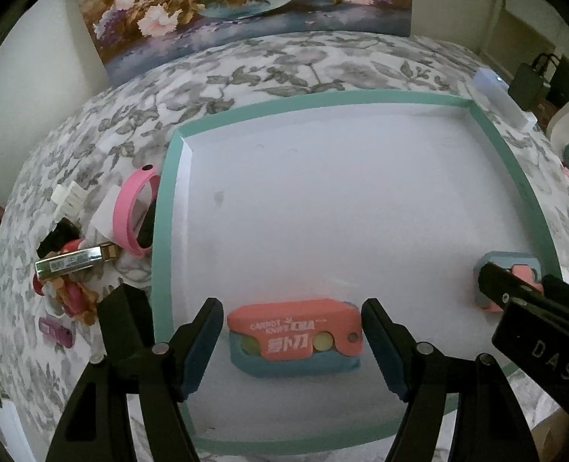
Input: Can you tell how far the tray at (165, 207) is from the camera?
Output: about 14.7 cm
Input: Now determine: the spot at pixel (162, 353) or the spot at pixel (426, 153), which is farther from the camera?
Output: the spot at pixel (426, 153)
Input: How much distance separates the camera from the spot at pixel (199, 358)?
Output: about 7.6 cm
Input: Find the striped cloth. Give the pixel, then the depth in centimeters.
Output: I can't tell, because I don't see any striped cloth.
